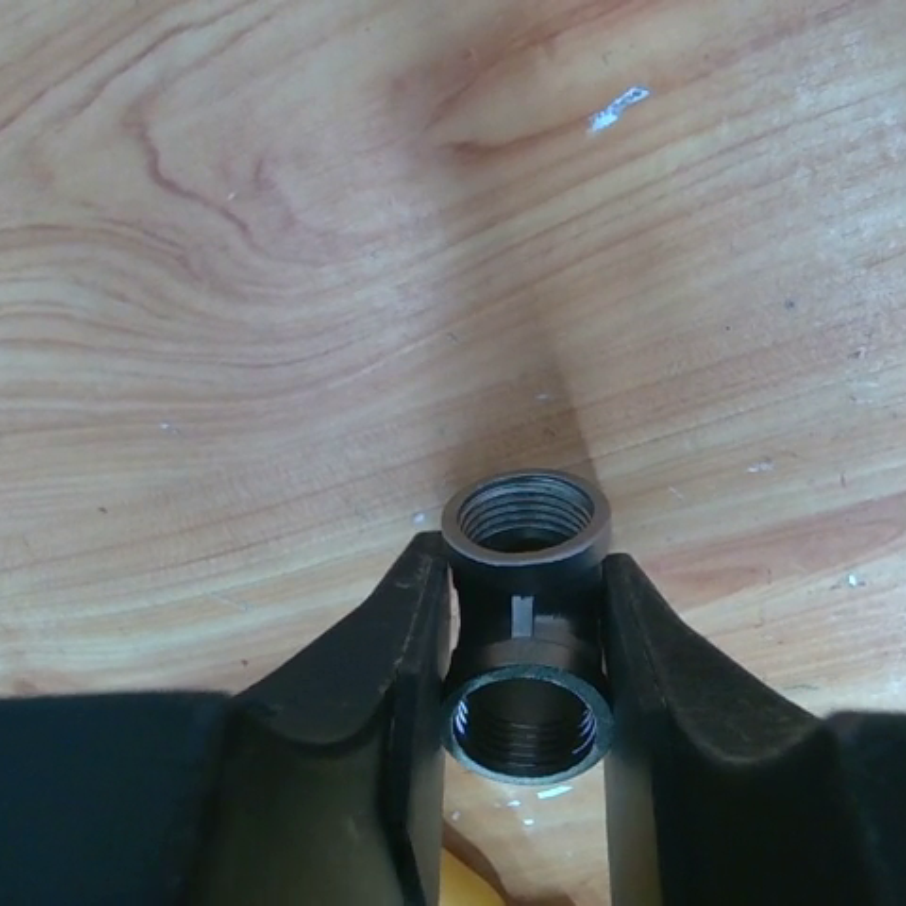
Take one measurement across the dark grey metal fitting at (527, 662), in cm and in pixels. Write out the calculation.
Actual size ≈ 5.1 cm
Edges: (527, 470), (527, 782)
Apparent size = 782 - 470 = 312 px
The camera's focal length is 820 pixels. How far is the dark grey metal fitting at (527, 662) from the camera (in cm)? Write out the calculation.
Distance = focal length · actual size / apparent size = 820 · 5.1 / 312 = 13.4 cm
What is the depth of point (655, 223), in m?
0.125
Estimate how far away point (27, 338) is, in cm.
14.1
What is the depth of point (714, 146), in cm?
11.9
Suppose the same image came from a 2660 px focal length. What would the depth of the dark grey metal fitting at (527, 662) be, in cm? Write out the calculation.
Distance = focal length · actual size / apparent size = 2660 · 5.1 / 312 = 43.5 cm
